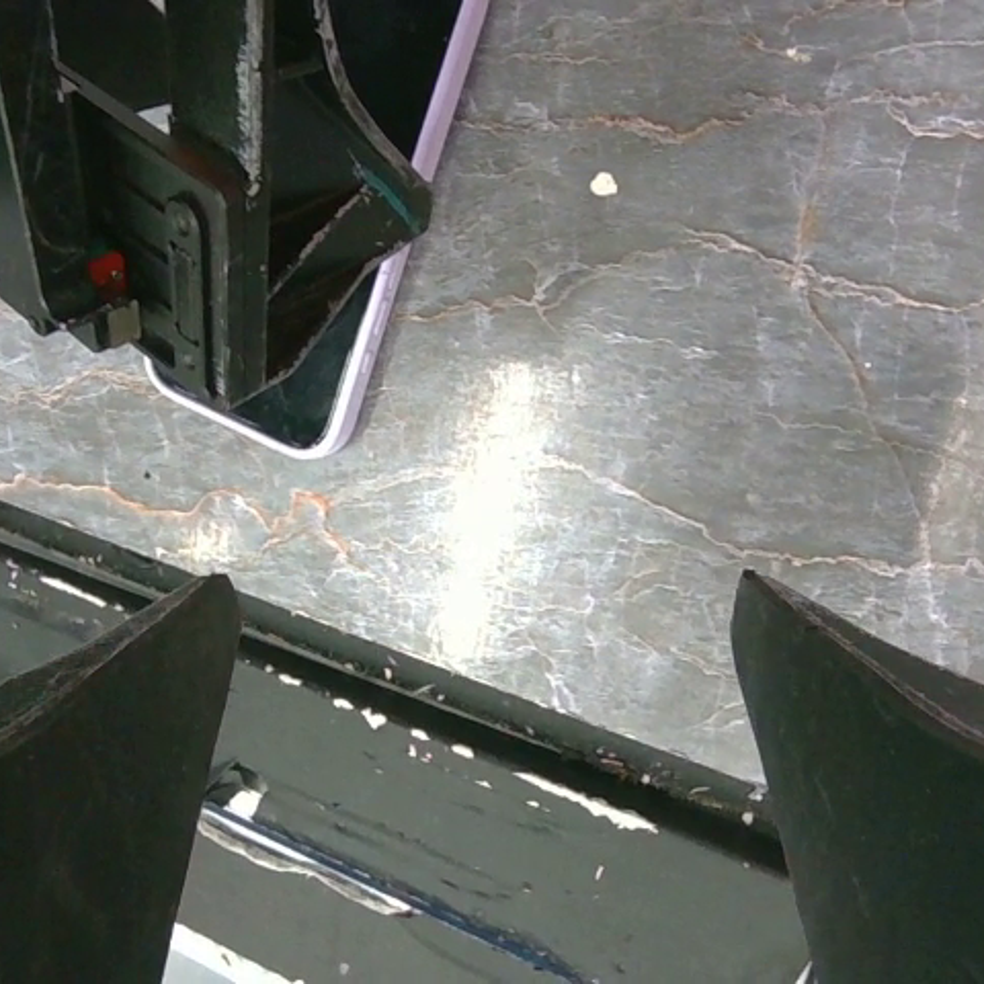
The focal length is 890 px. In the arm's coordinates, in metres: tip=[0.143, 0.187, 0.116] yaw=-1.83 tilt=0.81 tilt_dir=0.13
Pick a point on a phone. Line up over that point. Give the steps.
Phone: pixel (411, 111)
Going straight down, the gripper lands at: (627, 503)
Offset right in the image ≈ -0.059 m
Offset up in the image ≈ 0.108 m
Image right, in the arm's axes = (cos(yaw), sin(yaw)) = (cos(-1.83), sin(-1.83)) = (-0.256, -0.967)
Image up, in the arm's axes = (-sin(yaw), cos(yaw)) = (0.967, -0.256)
Move = offset right * image right + offset up * image up = -0.059 * (-0.256, -0.967) + 0.108 * (0.967, -0.256) = (0.120, 0.029) m
Target = tip + move = (0.143, 0.187) + (0.120, 0.029) = (0.263, 0.216) m
Distance to move = sqrt(0.120^2 + 0.029^2) = 0.123 m
Lined up to begin with (within 0.02 m)? 0.123 >= 0.02, so no
